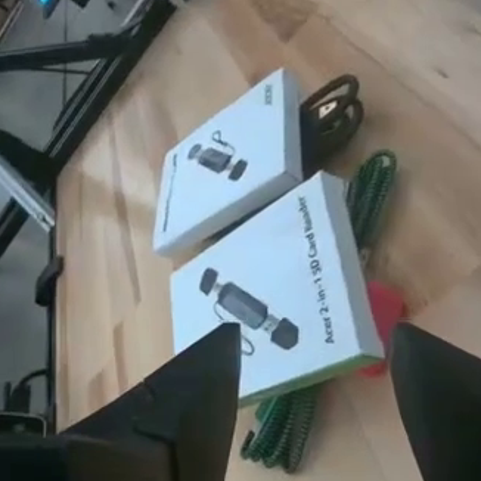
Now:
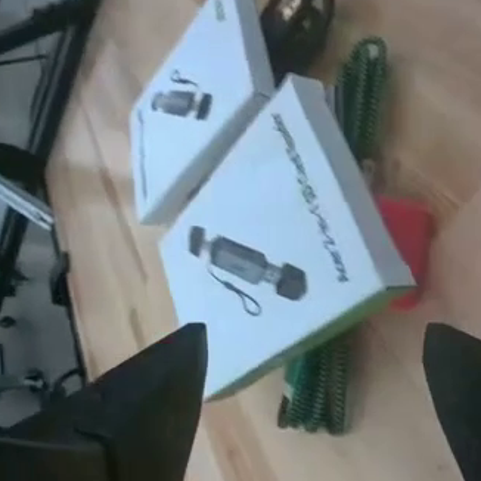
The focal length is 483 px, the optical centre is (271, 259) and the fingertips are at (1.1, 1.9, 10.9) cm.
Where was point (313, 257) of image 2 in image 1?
[308, 318]
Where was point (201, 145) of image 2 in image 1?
[228, 201]
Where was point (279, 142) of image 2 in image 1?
[299, 220]
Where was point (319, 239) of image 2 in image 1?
[316, 305]
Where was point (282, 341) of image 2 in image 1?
[264, 382]
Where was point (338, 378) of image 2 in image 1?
[303, 423]
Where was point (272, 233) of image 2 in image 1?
[277, 291]
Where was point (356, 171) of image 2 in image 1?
[356, 258]
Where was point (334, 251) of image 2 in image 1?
[326, 317]
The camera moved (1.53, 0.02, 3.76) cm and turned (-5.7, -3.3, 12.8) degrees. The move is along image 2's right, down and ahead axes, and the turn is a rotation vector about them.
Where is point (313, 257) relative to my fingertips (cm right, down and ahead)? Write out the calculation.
Match in image 1: (308, 318)
Lens distortion: small
Without the rotation = (308, 318) rotated by (5.7, 3.3, -12.8) degrees = (342, 258)
Disparity in x = 342 - 313 = 29 px
Pixels from centre = 342 - 271 = 71 px
Depth = (focal length * move right - pixels from centre * move ahead) / disparity = (483 * 1.53 - 71 * 3.76) / 29 = (738.99 - 266.96) / 29 = 472.03 / 29 = 16.3 cm
Right of the camera = (x - centre x) * depth / focal length = (313 - 271) * 16.3 / 483 = 1.4 cm
Down from the camera = (y - centre y) * depth / focal length = (257 - 259) * 16.3 / 483 = -0.1 cm
From the fingertips = (right, down, depth) - fingertips = (1.4, -0.1, 16.3) - (1.1, 1.9, 10.9) = (0.3, -2.0, 5.4) cm
Is that point where the fingertips would close? no
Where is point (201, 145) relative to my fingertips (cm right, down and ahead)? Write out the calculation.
Match in image 1: (228, 201)
Lens distortion: small
Without the rotation = (228, 201) rotated by (5.7, 3.3, -12.8) degrees = (238, 160)
Disparity in x = 238 - 201 = 37 px
Pixels from centre = 238 - 271 = -33 px
Depth = (focal length * move right - pixels from centre * move ahead) / disparity = (483 * 1.53 - (-33) * 3.76) / 37 = (738.99 - (-124.08)) / 37 = 863.07 / 37 = 23.3 cm
Right of the camera = (x - centre x) * depth / focal length = (201 - 271) * 23.3 / 483 = -3.4 cm
Down from the camera = (y - centre y) * depth / focal length = (145 - 259) * 23.3 / 483 = -5.5 cm
From the fingertips = (right, down, depth) - fingertips = (-3.4, -5.5, 23.3) - (1.1, 1.9, 10.9) = (-4.5, -7.4, 12.4) cm
Is that point where the fingertips would close? no
